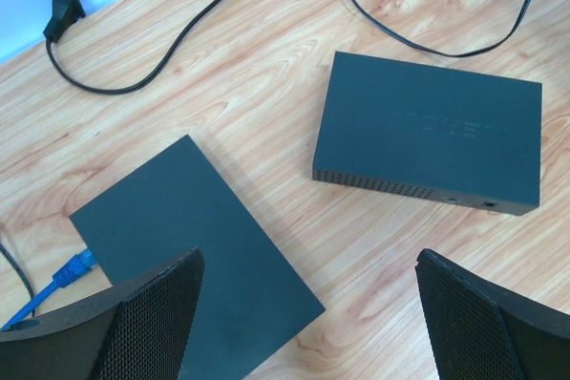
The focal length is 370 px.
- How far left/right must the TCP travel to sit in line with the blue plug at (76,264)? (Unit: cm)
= 15.9 left
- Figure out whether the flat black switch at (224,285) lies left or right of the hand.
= left
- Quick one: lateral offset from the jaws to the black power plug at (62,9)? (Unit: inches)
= 8.2 left
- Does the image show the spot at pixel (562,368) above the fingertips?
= no
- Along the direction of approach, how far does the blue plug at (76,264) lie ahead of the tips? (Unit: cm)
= 5.3
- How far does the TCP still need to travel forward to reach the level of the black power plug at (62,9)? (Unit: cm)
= 24.5
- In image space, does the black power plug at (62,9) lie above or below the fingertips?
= above
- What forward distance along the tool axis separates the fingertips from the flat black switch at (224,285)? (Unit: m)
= 0.037
